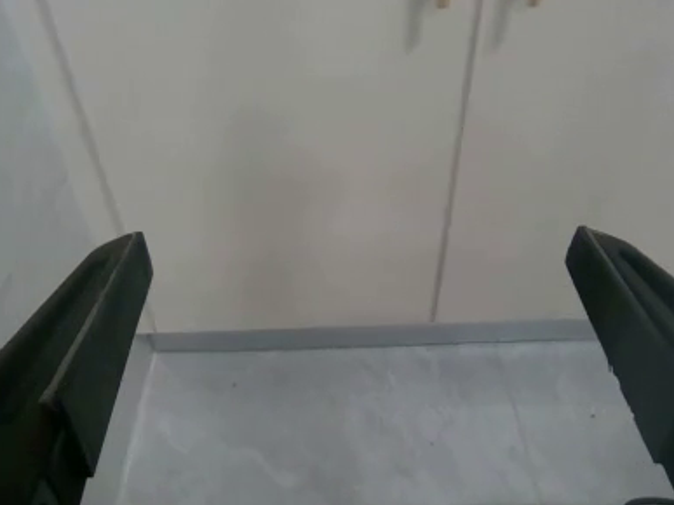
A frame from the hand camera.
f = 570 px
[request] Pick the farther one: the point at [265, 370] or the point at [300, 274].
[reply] The point at [265, 370]
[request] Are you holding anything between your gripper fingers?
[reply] No, nothing.
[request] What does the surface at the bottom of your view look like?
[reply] Grey, smooth and slightly mottled.
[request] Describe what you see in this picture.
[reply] Two dark gripper fingers reach in from the left and right in front of pale, closed cabinet doors, with a bare grey surface below them.
